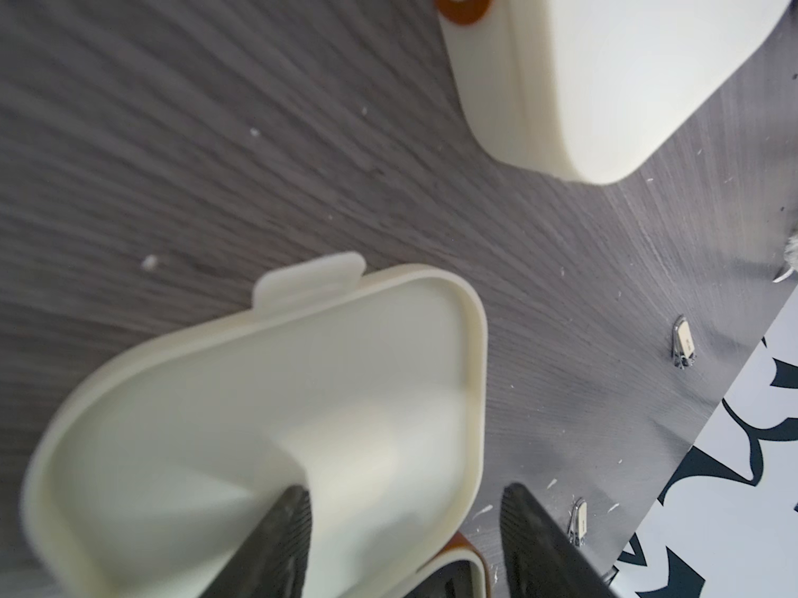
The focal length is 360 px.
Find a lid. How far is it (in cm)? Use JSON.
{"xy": [323, 391], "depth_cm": 9.2}
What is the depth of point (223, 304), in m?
0.07
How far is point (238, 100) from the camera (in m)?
0.06
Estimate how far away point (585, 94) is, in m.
0.06
